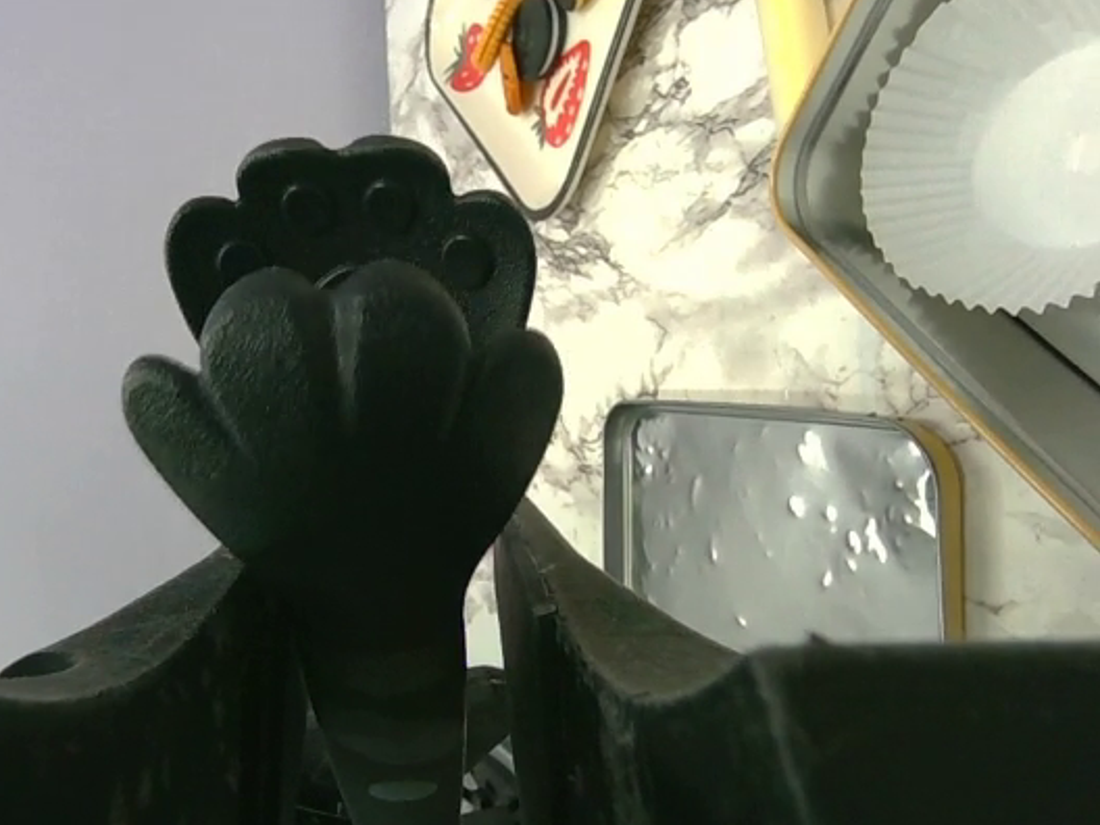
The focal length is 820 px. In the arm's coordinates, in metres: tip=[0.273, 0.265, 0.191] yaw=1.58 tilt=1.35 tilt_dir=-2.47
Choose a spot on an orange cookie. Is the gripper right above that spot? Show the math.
Orange cookie: at (501, 21)
Going straight down, the gripper lands at: (1075, 472)
Offset right in the picture ≈ -0.272 m
Offset up in the picture ≈ 0.235 m
Picture right, in the arm's axes = (cos(yaw), sin(yaw)) = (cos(1.58), sin(1.58)) = (-0.009, 1.000)
Picture up, in the arm's axes = (-sin(yaw), cos(yaw)) = (-1.000, -0.009)
Move = offset right × picture right + offset up × picture up = -0.272 × (-0.009, 1.000) + 0.235 × (-1.000, -0.009) = (-0.233, -0.274) m
New position = tip + move = (0.273, 0.265) + (-0.233, -0.274) = (0.040, -0.009) m
Length of the move = √((-0.233)² + (-0.274)²) = 0.360 m
Lined up (within 0.02 m)? 0.360 ≥ 0.02, so no
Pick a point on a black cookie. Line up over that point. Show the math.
Black cookie: at (542, 17)
Going straight down, the gripper lands at: (1075, 472)
Offset right in the picture ≈ -0.247 m
Offset up in the picture ≈ 0.227 m
Picture right, in the arm's axes = (cos(yaw), sin(yaw)) = (cos(1.58), sin(1.58)) = (-0.009, 1.000)
Picture up, in the arm's axes = (-sin(yaw), cos(yaw)) = (-1.000, -0.009)
Move = offset right × picture right + offset up × picture up = -0.247 × (-0.009, 1.000) + 0.227 × (-1.000, -0.009) = (-0.225, -0.249) m
New position = tip + move = (0.273, 0.265) + (-0.225, -0.249) = (0.048, 0.016) m
Length of the move = √((-0.225)² + (-0.249)²) = 0.336 m
Lined up already (within 0.02 m)? 0.336 ≥ 0.02, so no
